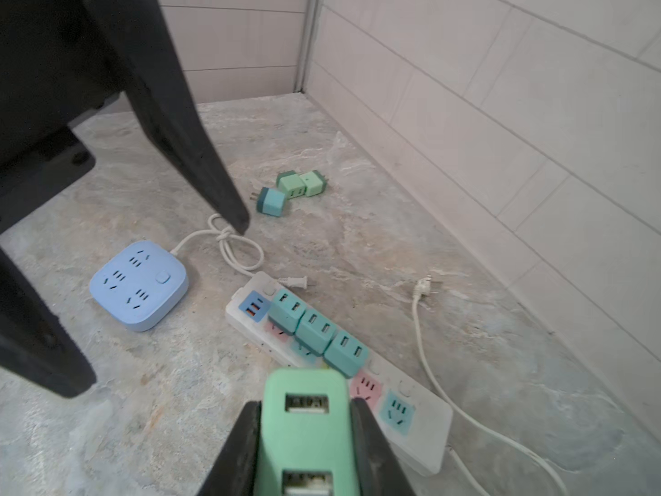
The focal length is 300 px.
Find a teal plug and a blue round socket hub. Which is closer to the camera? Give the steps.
Teal plug: at (272, 198), depth ≈ 55.4 cm
Blue round socket hub: at (139, 285), depth ≈ 39.3 cm
Depths: 39.3 < 55.4
Answer: blue round socket hub
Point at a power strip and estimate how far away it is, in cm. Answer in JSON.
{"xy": [414, 417], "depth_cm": 36.9}
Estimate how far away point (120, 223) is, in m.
0.493
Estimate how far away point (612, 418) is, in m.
0.448
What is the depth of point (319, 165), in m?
0.700
